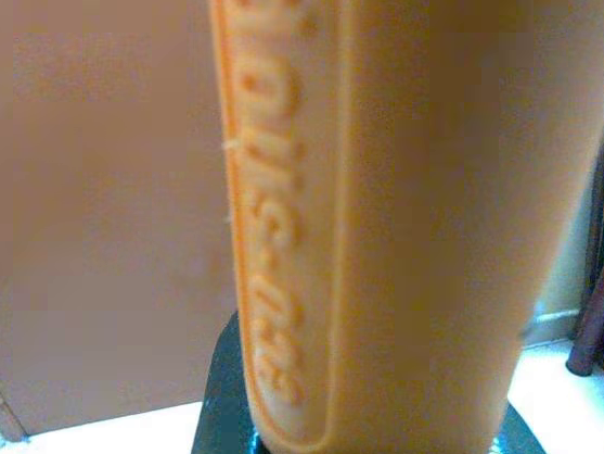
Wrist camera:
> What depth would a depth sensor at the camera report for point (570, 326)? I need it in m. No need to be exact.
Roughly 1.02 m
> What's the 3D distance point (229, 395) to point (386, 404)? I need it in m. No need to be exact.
Roughly 0.03 m
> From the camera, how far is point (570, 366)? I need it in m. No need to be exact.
Roughly 1.02 m
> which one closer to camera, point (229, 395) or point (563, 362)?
Point (229, 395)
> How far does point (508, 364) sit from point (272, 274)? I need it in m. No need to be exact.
Roughly 0.04 m
